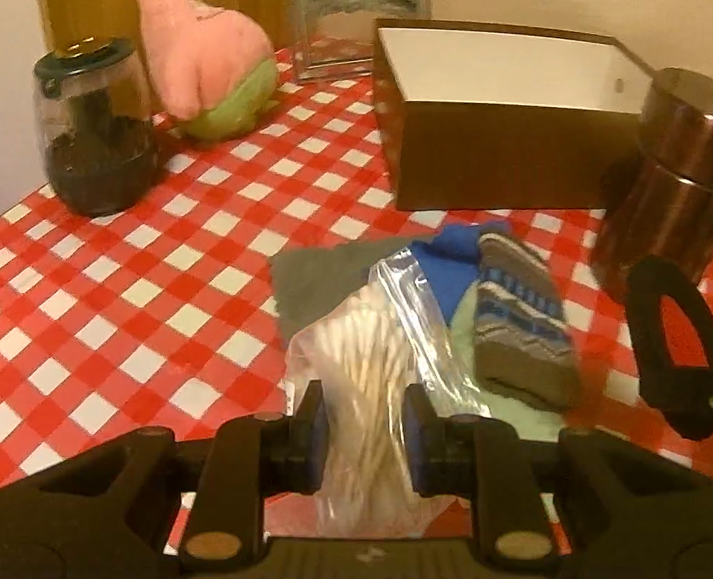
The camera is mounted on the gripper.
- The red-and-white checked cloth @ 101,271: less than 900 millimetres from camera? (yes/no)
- Yes.
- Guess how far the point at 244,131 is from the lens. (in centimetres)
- 60 centimetres.
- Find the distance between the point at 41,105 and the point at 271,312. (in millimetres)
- 294 millimetres.
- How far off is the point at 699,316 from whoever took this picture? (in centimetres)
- 22 centimetres.
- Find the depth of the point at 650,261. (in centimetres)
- 23 centimetres.
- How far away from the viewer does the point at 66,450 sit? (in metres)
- 0.31 metres.
